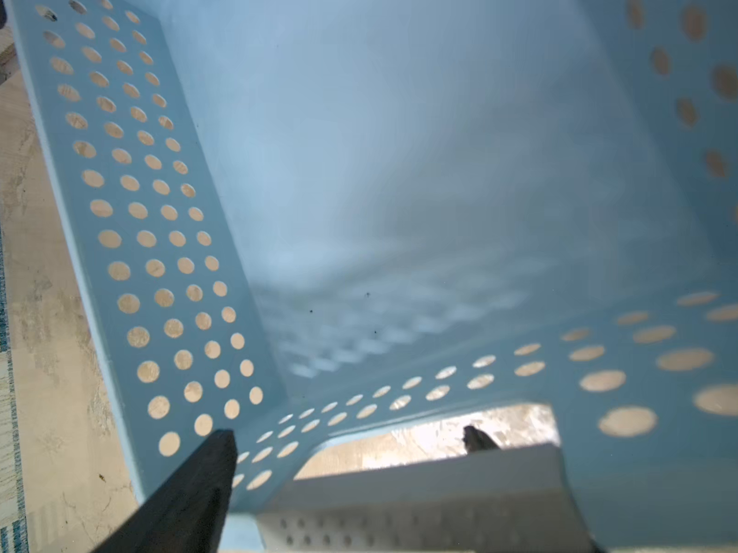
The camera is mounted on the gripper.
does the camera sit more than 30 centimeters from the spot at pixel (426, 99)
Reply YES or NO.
NO
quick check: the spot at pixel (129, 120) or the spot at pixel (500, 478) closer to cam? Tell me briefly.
The closer one is the spot at pixel (500, 478).
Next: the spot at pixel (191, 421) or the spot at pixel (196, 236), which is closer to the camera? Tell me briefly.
The spot at pixel (191, 421) is the nearer one.
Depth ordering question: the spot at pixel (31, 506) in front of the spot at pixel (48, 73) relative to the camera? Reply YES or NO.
NO
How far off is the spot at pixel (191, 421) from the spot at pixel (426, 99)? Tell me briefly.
16.7 centimeters or so.
